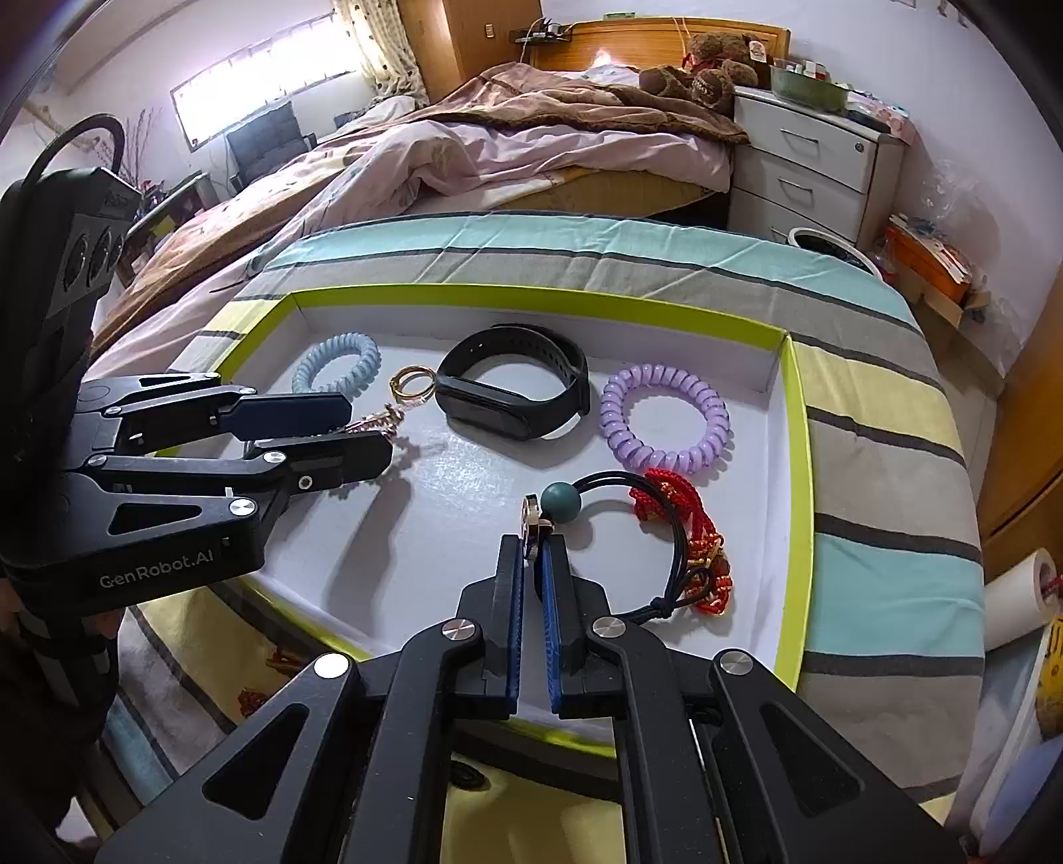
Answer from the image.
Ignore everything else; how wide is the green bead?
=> 1.3 cm
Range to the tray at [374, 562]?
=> 13.9 cm
